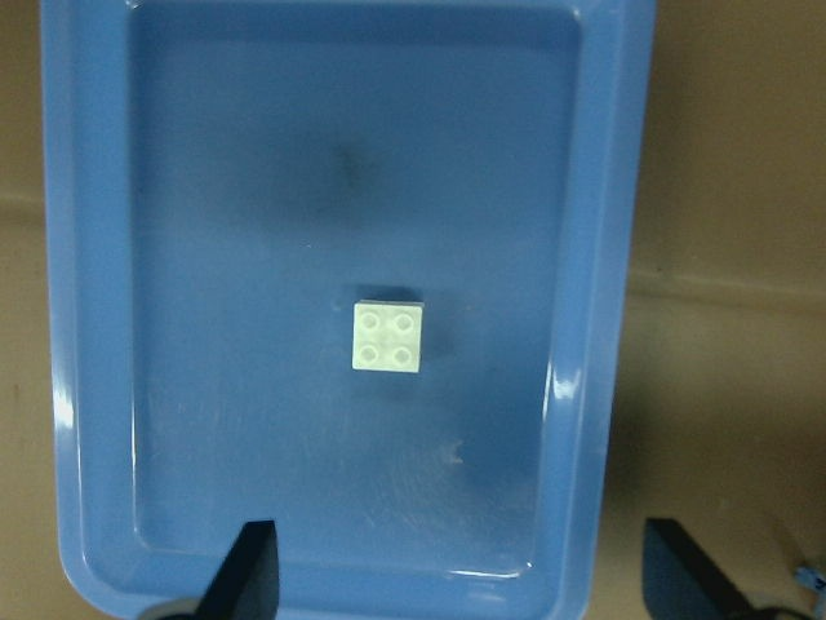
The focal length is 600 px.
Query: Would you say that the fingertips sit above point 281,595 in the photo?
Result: yes
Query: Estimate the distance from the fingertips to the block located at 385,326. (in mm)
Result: ~135 millimeters
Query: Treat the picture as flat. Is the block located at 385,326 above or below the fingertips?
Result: above
